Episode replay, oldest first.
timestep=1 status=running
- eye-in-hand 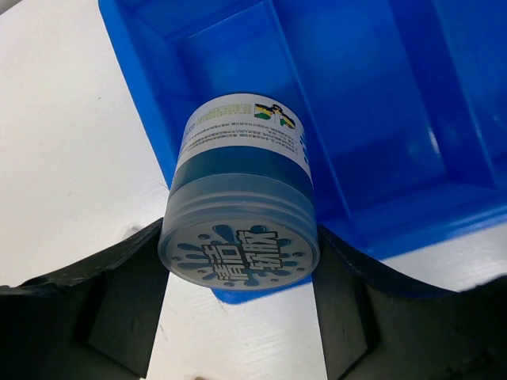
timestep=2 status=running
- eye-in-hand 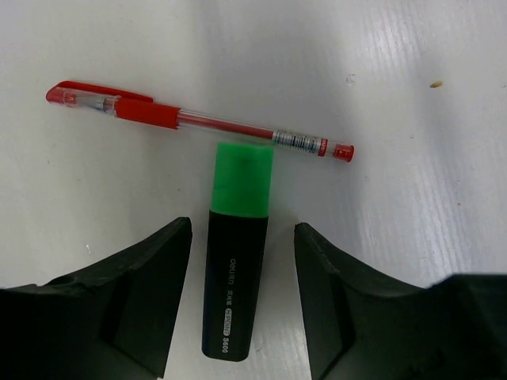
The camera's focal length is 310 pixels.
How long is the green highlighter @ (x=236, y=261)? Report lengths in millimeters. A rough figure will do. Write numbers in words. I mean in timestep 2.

One hundred four millimetres.

